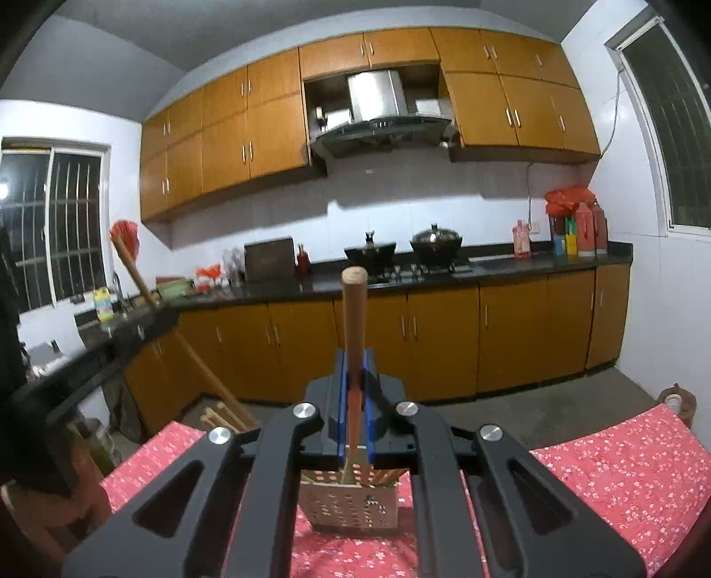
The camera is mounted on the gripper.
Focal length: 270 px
Depth reading at pixel (417,97)? Give it in metres.
~1.6 meters
Assess if pixel (504,115) is at a larger distance from the camera than pixel (243,232). True or false?
false
distance camera pixel (425,330)
Give it in metres.
~1.4 meters
camera to pixel (200,188) distance pls
Give it in metres.
~1.6 meters
